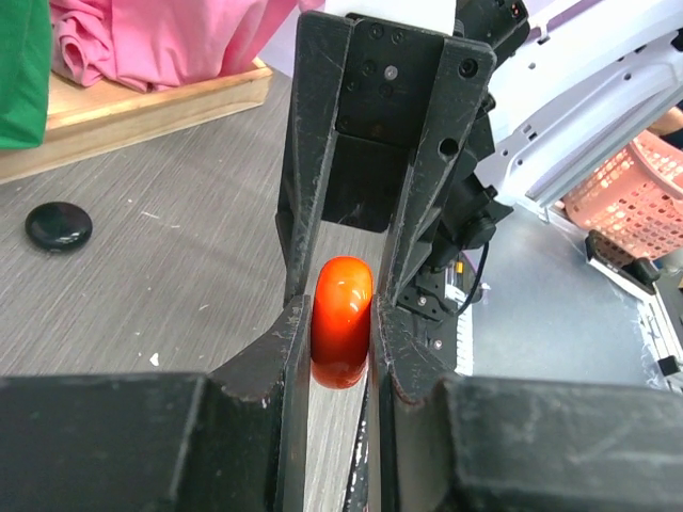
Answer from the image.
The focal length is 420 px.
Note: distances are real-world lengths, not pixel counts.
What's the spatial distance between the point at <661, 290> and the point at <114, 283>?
0.976 meters
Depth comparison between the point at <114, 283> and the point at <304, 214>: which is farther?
the point at <114, 283>
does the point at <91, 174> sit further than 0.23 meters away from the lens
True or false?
true
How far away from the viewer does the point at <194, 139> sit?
0.507 meters
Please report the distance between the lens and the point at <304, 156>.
0.171 meters
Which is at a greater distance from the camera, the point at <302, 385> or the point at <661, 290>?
the point at <661, 290>
